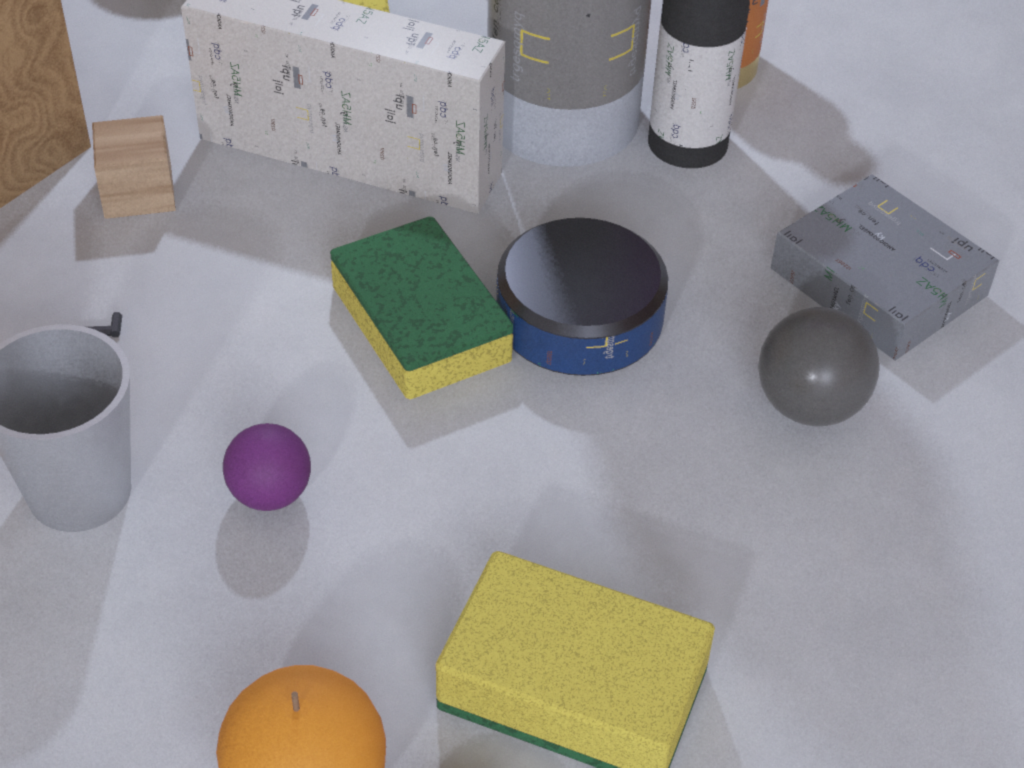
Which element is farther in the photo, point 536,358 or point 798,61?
point 798,61

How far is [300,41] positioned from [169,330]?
16.3cm

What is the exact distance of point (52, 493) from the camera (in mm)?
739

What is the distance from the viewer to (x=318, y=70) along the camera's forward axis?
88.3 cm

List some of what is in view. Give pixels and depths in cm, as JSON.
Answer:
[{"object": "box", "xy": [884, 264], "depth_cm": 85.8}]

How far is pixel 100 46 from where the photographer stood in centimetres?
100.7

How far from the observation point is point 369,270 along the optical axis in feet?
2.78

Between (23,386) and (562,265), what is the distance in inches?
10.38

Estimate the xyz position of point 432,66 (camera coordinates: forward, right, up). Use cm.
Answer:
(85.6, -4.0, 16.0)

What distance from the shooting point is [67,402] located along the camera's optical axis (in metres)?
0.77

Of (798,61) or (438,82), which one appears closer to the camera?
(438,82)

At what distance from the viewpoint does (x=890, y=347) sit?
0.85 m

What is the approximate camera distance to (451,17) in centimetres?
103.5

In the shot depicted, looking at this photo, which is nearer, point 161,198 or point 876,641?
point 876,641

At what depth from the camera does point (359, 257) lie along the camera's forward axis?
0.85 metres

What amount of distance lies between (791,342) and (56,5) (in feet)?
1.35

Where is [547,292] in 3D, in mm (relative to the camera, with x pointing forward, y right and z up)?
(827, 17, 45)

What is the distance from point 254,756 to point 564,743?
130mm
